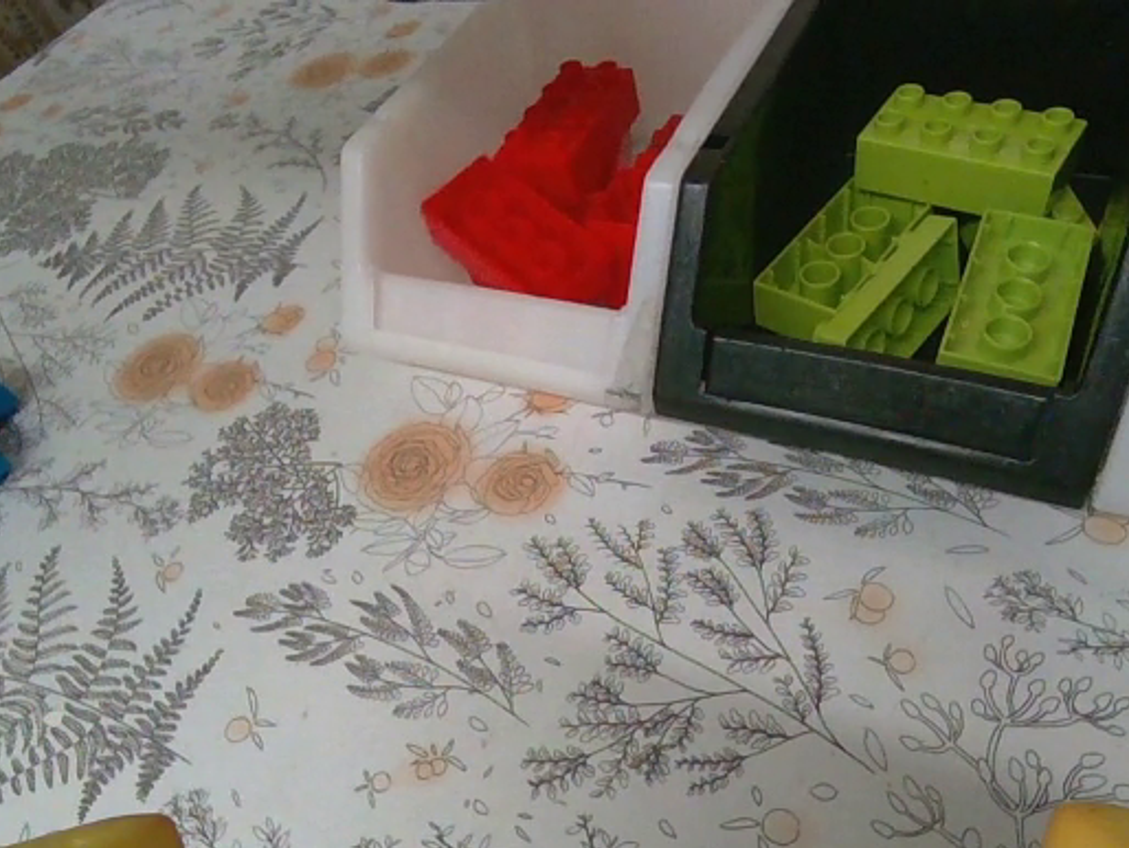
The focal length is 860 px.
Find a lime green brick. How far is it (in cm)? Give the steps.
Pixel: (952, 152)
Edge pixels: (860, 134), (1066, 169)
Span in pixels = sqrt((1066 - 860)^2 + (169 - 134)^2) = 209 px
True span ≈ 6.4 cm
Distance from the camera = focal length * true span / span in pixels = 860 * 6.4 / 209 = 26.3 cm
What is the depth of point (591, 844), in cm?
21.6
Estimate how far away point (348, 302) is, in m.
0.298
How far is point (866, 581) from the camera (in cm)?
24.3
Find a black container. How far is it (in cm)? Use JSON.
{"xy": [1116, 60], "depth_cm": 27.3}
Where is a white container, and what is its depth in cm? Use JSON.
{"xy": [414, 308], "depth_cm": 29.0}
